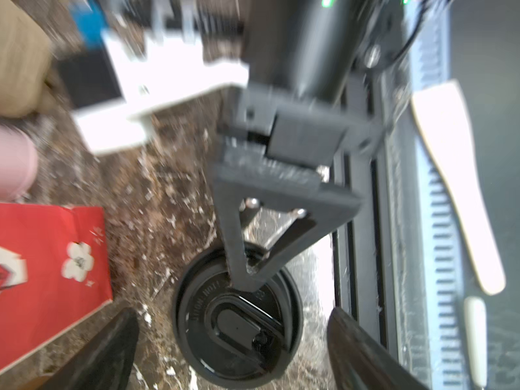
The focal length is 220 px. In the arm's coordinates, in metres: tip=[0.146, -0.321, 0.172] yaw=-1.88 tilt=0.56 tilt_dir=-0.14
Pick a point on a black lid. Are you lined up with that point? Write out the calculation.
Black lid: pixel (238, 337)
Going straight down, the gripper lands at: (238, 290)
Error right in the image ≈ -0.001 m
Error up in the image ≈ -0.028 m
Image right, in the arm's axes = (cos(yaw), sin(yaw)) = (cos(-1.88), sin(-1.88)) = (-0.304, -0.953)
Image up, in the arm's axes = (-sin(yaw), cos(yaw)) = (0.953, -0.304)
Move = error right × image right + error up × image up = -0.001 × (-0.304, -0.953) + (-0.028) × (0.953, -0.304) = (-0.026, 0.009) m
Goal = tip + move = (0.146, -0.321) + (-0.026, 0.009) = (0.120, -0.312) m
Distance to move = √((-0.026)² + 0.009²) = 0.028 m
Lined up (within 0.02 m)? 0.028 ≥ 0.02, so no
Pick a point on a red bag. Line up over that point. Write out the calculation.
Red bag: pixel (7, 270)
Going straight down, the gripper lands at: (238, 290)
Error right in the image ≈ -0.165 m
Error up in the image ≈ 0.006 m
Image right, in the arm's axes = (cos(yaw), sin(yaw)) = (cos(-1.88), sin(-1.88)) = (-0.304, -0.953)
Image up, in the arm's axes = (-sin(yaw), cos(yaw)) = (0.953, -0.304)
Move = error right × image right + error up × image up = -0.165 × (-0.304, -0.953) + 0.006 × (0.953, -0.304) = (0.056, 0.155) m
Goal = tip + move = (0.146, -0.321) + (0.056, 0.155) = (0.202, -0.166) m
Distance to move = √(0.056² + 0.155²) = 0.165 m
Lined up before moving (within 0.02 m)? 0.165 ≥ 0.02, so no
